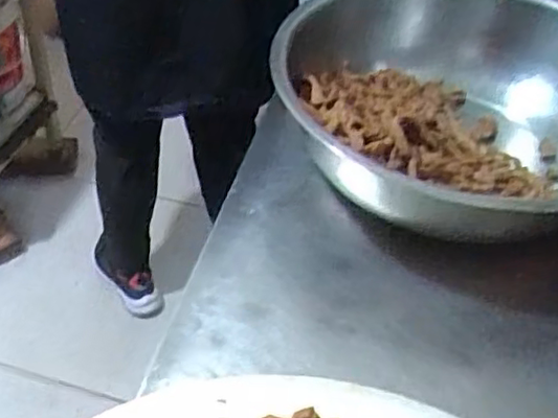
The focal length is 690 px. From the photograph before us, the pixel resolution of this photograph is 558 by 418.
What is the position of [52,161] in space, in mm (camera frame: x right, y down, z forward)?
(-662, -140, 1950)

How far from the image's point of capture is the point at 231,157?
1176mm

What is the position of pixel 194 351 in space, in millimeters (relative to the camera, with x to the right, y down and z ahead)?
(-72, 121, 578)

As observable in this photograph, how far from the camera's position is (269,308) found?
0.61 m

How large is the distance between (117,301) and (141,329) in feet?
0.30

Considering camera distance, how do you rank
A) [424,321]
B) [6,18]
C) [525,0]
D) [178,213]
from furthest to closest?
[178,213], [6,18], [525,0], [424,321]

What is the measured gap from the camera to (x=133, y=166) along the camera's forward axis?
4.578ft

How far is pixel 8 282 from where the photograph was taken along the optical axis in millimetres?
1632

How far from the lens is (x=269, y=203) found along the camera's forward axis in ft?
2.34

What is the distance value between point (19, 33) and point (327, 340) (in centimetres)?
131.5

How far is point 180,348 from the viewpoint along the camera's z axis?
57.9 cm

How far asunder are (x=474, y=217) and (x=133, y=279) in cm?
103.3

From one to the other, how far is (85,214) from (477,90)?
3.471 feet

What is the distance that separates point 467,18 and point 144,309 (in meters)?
0.98

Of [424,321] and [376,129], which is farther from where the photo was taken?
[376,129]

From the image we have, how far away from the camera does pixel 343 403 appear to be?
1.380ft

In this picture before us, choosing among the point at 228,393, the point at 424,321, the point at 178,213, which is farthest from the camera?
the point at 178,213

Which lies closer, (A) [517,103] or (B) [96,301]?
(A) [517,103]

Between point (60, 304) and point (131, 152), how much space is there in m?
0.45

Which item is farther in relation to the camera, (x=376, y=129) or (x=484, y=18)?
(x=484, y=18)

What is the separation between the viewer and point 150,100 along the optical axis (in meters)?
1.19

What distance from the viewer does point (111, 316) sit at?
1532 millimetres

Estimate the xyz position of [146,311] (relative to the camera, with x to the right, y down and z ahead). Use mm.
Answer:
(-305, 237, 1550)
